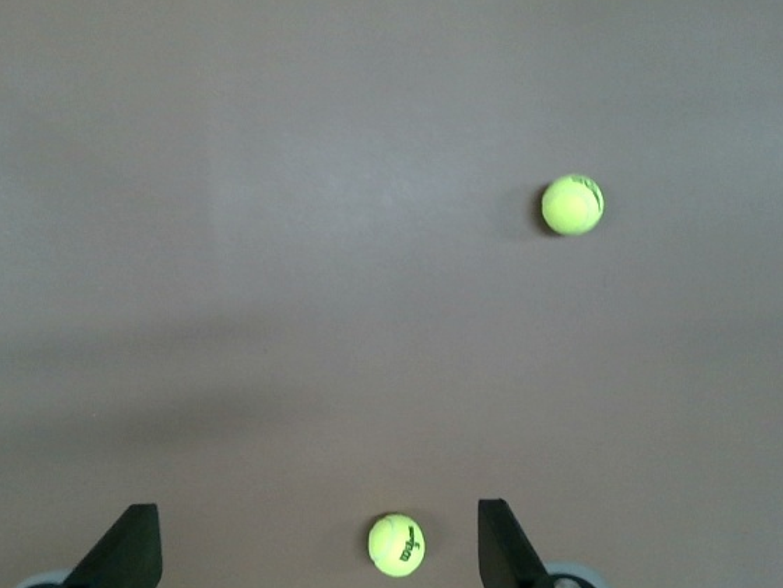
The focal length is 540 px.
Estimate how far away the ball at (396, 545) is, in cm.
64.6
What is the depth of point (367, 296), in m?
0.643
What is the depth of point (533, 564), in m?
0.114
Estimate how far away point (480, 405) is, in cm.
67.9
